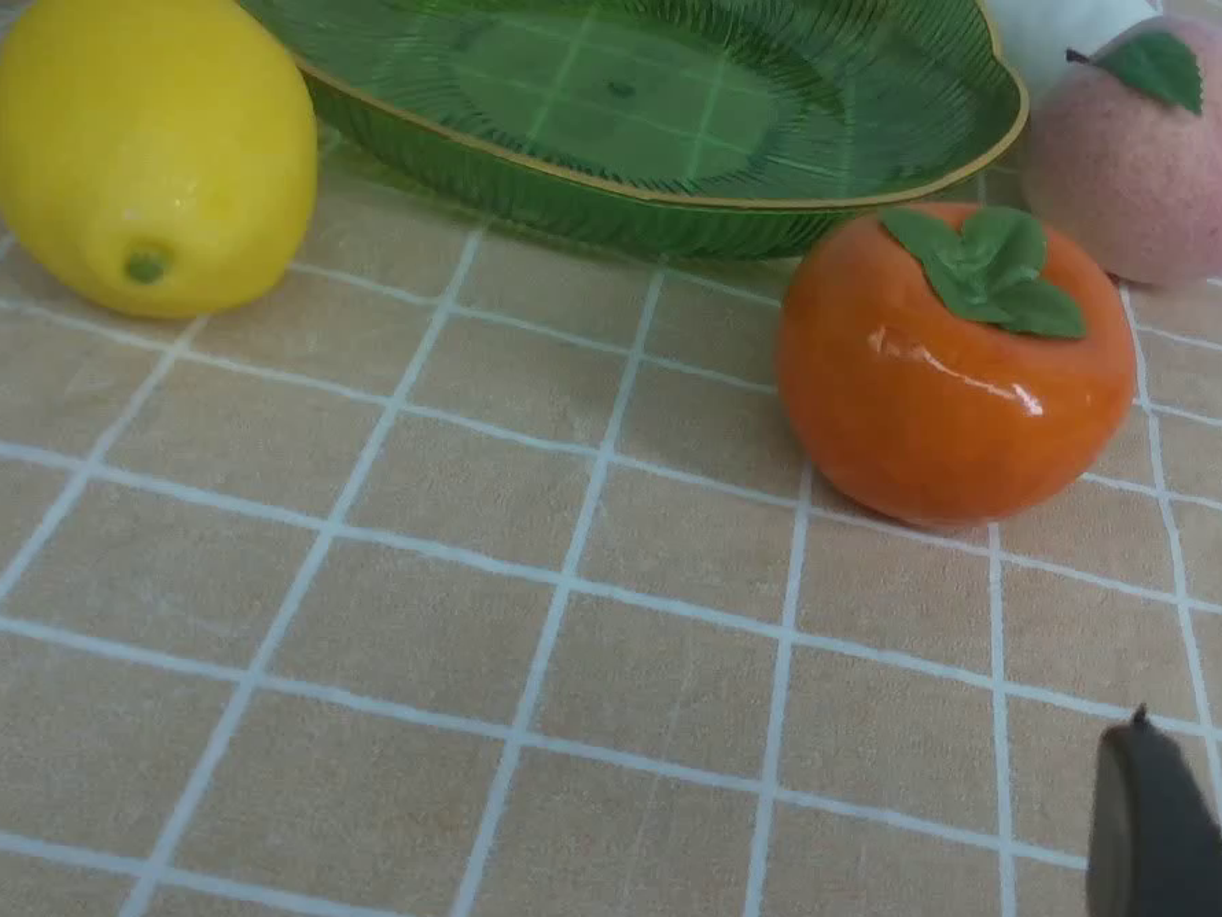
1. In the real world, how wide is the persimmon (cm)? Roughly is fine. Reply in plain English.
Maybe 8 cm.
